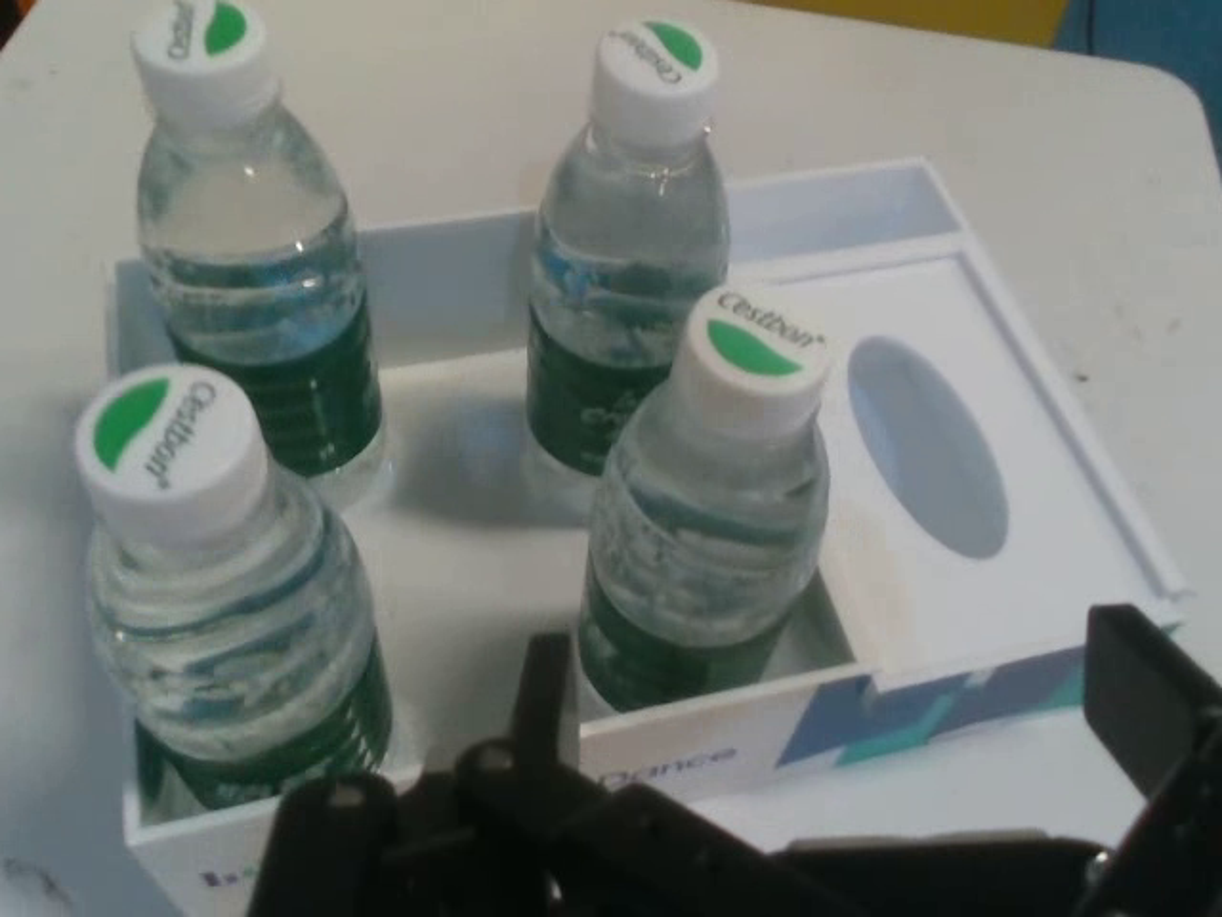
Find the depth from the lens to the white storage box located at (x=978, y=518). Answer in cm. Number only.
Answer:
37.0
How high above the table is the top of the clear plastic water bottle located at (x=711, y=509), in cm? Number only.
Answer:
18.7
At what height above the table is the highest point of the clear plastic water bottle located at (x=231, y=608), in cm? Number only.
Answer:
18.6
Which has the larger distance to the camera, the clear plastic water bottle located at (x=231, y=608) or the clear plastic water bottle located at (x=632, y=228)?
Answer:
clear plastic water bottle located at (x=632, y=228)
